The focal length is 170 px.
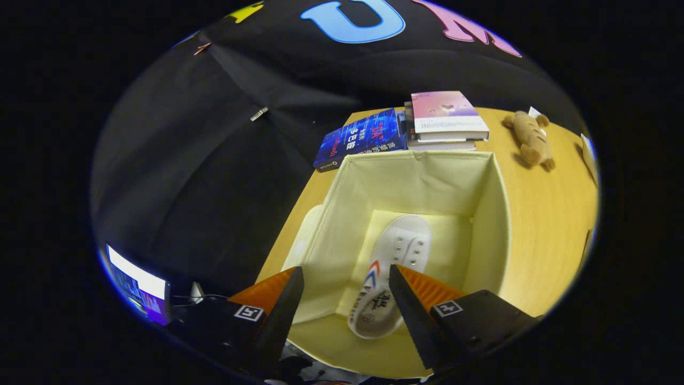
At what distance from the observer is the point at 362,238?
30.6cm

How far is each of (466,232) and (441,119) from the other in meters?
0.268

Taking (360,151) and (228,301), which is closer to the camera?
(228,301)

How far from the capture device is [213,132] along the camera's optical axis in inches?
21.94

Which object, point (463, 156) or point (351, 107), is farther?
point (351, 107)

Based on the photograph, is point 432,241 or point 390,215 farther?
point 390,215

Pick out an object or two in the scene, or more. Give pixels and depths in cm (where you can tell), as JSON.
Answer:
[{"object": "open cream storage box", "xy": [342, 214], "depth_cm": 23.2}, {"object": "white sneaker", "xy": [390, 247], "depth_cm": 24.6}, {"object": "light wooden desk", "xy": [539, 224]}, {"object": "lit screen", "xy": [140, 291]}, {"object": "small clip", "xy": [258, 113], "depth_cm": 71.3}]

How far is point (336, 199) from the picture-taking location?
0.705ft

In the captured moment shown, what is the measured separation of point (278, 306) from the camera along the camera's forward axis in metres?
0.079

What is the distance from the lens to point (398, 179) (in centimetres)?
23.7

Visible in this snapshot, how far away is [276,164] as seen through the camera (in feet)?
2.773

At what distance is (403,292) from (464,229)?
0.713 feet

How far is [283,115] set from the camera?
777mm

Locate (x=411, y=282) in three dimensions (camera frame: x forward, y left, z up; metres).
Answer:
(0.108, -0.047, -0.068)

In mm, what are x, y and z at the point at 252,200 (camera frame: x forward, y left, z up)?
(762, 456, -4)

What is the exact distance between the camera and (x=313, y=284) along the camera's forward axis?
0.186 m

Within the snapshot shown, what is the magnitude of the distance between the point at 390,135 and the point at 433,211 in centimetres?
22.0

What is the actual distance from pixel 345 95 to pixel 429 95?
1.320 feet
